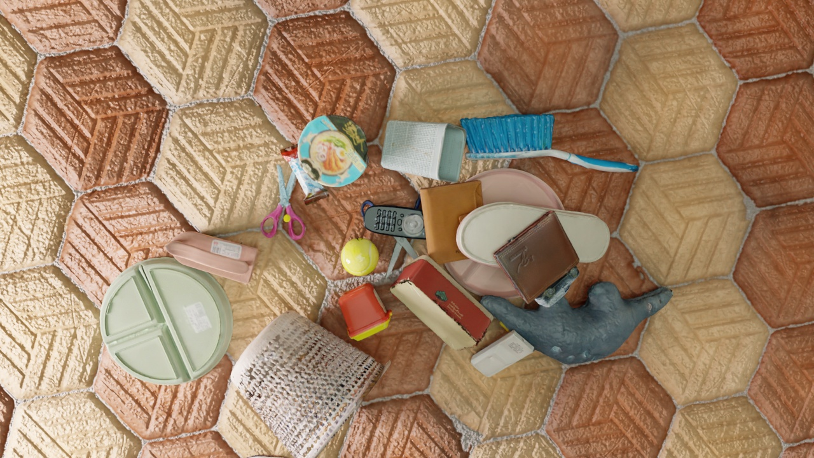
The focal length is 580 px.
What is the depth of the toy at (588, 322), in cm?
101.6
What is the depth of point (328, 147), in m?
0.89
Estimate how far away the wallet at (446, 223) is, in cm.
98.1
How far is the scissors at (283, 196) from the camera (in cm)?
100.6
